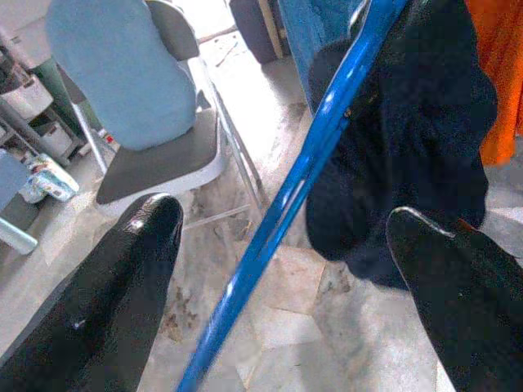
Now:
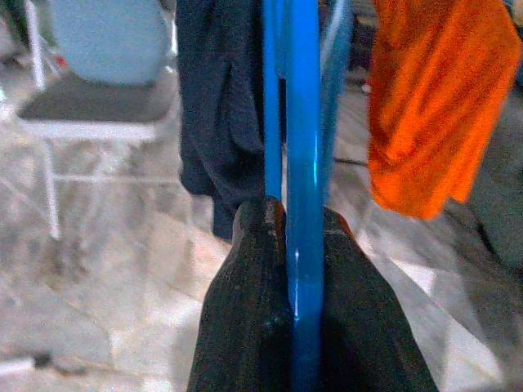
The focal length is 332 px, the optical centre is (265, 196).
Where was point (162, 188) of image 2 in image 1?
[233, 218]
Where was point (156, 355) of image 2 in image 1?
[284, 377]
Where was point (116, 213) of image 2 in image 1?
[202, 255]
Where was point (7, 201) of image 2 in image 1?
hidden
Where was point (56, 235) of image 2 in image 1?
hidden
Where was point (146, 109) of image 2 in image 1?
[195, 154]
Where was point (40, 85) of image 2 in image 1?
[101, 167]
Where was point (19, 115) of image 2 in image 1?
[96, 199]
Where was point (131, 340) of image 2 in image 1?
[256, 368]
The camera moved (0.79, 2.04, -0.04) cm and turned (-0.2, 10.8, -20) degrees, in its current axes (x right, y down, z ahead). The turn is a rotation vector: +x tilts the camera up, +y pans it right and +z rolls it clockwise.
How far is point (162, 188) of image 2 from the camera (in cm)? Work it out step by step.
Match in image 1: (233, 218)
Lens distortion: small
Without the rotation = (233, 218) rotated by (0.2, -10.8, 20) degrees = (163, 194)
Parallax in y = 194 - 188 = 6 px, too small to triangulate
Depth by eye ~ 116.8 cm
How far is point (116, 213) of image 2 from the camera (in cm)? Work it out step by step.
Match in image 1: (202, 255)
Lens distortion: small
Without the rotation = (202, 255) rotated by (0.2, -10.8, 20) degrees = (118, 220)
Parallax in y = 220 - 213 = 7 px, too small to triangulate
Depth by eye ~ 106.9 cm
